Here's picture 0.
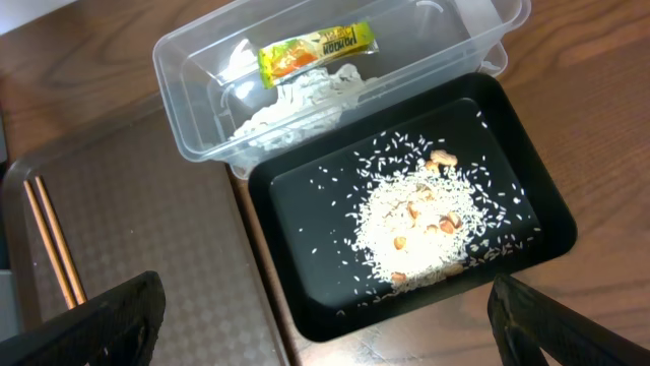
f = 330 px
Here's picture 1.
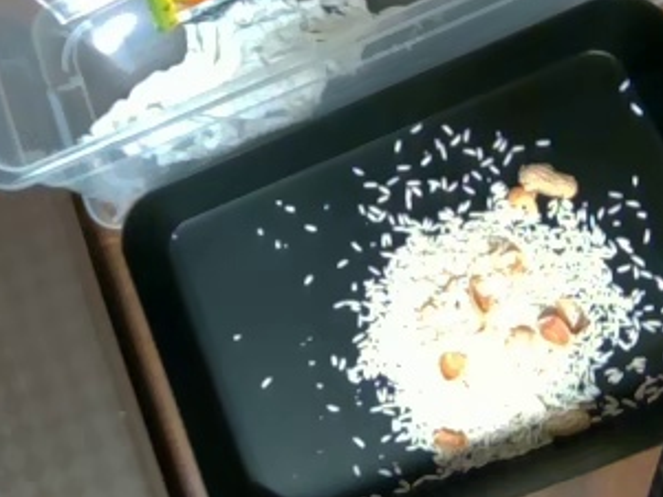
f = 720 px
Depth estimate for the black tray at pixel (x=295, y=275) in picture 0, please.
The distance between the lens and the black tray at pixel (x=295, y=275) in picture 0 is 355 millimetres.
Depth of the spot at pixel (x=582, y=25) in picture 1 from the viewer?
In camera coordinates, the spot at pixel (x=582, y=25) in picture 1 has a depth of 347 millimetres.
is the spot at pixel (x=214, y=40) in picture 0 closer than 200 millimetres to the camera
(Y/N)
N.
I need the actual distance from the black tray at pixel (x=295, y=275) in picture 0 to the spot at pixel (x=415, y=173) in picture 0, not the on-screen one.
A string stretched from the black tray at pixel (x=295, y=275) in picture 0 to the spot at pixel (x=415, y=173) in picture 0 would measure 170 millimetres.
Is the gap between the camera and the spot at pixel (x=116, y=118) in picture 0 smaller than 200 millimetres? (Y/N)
N.
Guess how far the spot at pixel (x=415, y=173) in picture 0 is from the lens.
The spot at pixel (x=415, y=173) in picture 0 is at a depth of 353 millimetres.
